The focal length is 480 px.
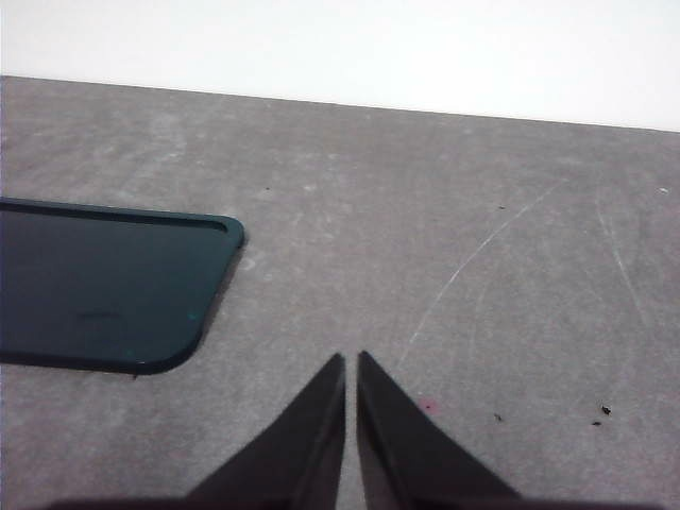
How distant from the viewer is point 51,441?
22.3 cm

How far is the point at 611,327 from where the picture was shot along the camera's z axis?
321 mm

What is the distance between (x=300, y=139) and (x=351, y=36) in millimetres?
175

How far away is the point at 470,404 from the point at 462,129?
46.0cm

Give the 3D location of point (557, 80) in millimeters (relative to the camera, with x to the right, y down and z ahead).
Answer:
(281, -234, 649)

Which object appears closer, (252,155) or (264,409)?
(264,409)

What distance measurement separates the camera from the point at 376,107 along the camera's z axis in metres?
0.68

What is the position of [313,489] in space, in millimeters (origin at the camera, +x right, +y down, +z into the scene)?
(-6, 38, 78)

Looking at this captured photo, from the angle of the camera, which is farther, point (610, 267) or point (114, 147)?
point (114, 147)

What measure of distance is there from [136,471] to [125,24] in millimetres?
612

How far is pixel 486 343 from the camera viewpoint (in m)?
0.30

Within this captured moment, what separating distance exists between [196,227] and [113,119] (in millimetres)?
281

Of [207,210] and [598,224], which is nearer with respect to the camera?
[207,210]

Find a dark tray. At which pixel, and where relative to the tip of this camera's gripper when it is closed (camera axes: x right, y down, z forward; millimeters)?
(101, 288), offset (-161, -7, 188)

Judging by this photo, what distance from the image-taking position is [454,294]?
1.108 feet

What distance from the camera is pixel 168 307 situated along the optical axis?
301 millimetres

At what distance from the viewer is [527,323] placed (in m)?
0.32

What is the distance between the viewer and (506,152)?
1.893ft
